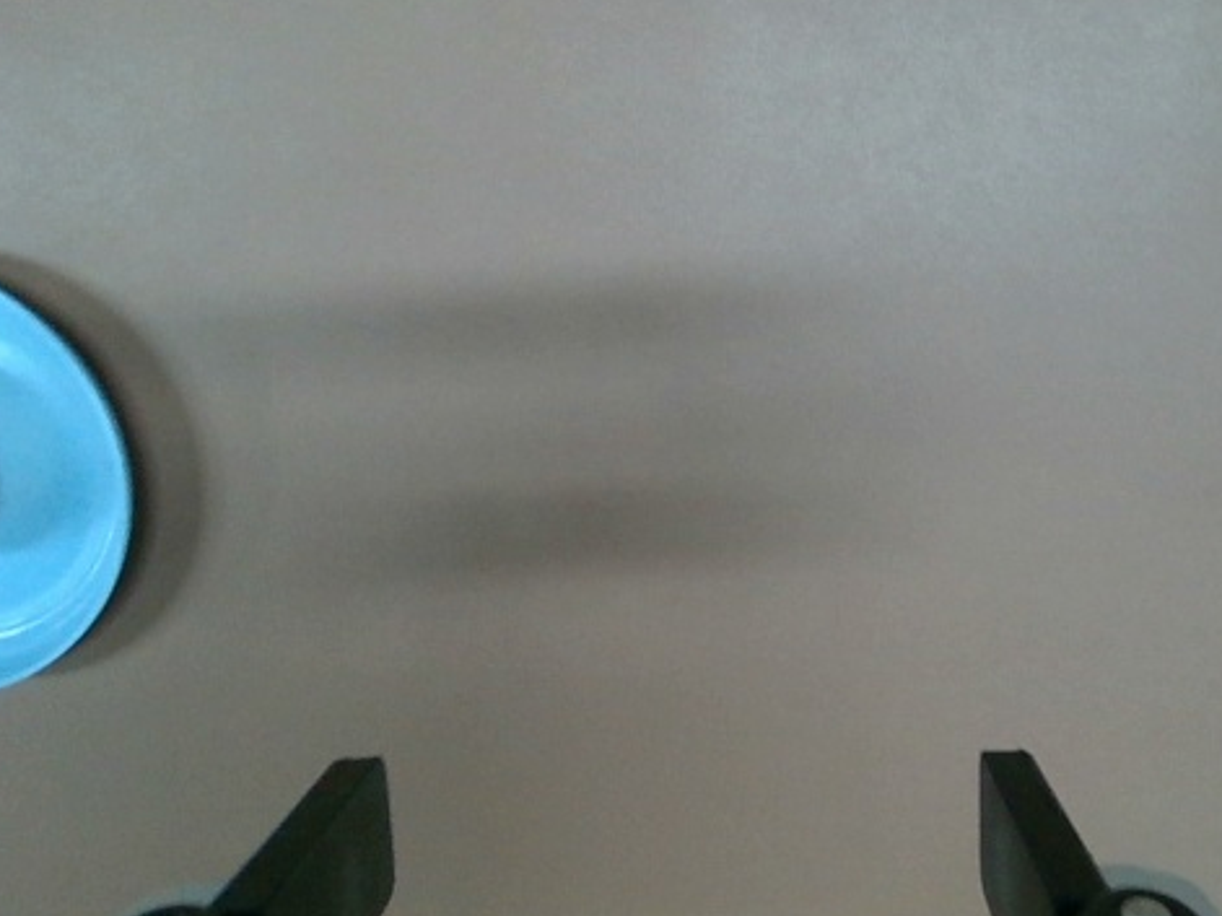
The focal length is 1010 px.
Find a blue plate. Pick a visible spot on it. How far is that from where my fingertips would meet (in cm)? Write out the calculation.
Where the fingertips would meet: at (687, 766), depth: about 16.4 cm
Blue plate: at (11, 592), depth: about 45.0 cm
Ahead = object depth - fingertip depth = 45.0 - 16.4 = 28.6 cm
Right of the fingertips: about -32.5 cm
Down from the fingertips: about 2.7 cm
Distance = sqrt(ahead^2 + right^2 + down^2) = sqrt(28.6^2 + (-32.5)^2 + 2.7^2) = 43.4 cm
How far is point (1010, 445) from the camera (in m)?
0.44
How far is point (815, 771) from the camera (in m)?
0.47
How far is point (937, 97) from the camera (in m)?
0.41
